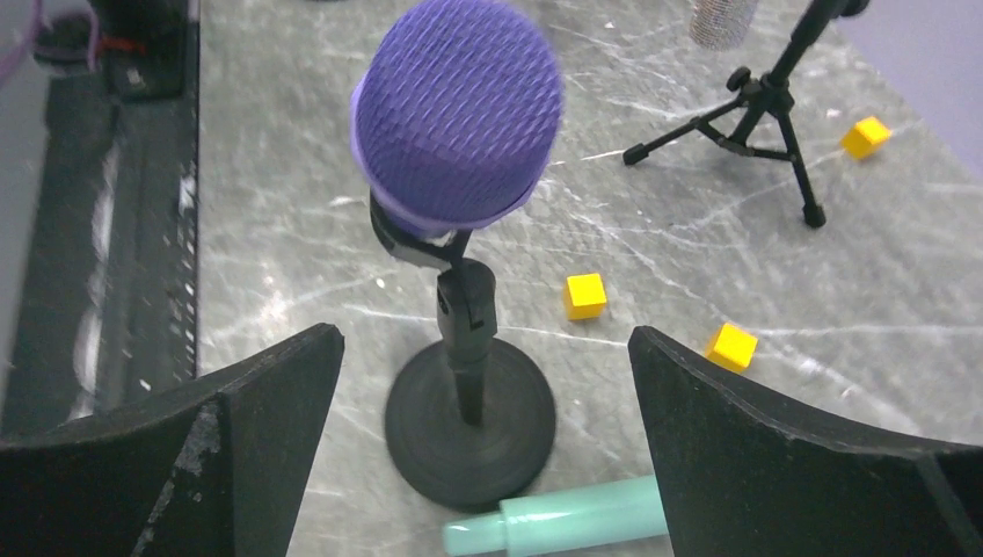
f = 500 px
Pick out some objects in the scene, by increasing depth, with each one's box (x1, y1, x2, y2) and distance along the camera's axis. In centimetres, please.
purple microphone: [350, 0, 562, 238], 9.9 cm
black microphone stand: [370, 198, 556, 512], 32.1 cm
yellow cube: [706, 324, 758, 374], 35.4 cm
yellow cube: [563, 274, 606, 320], 36.6 cm
black microphone stand: [622, 0, 868, 229], 40.0 cm
yellow cube: [840, 116, 891, 160], 46.7 cm

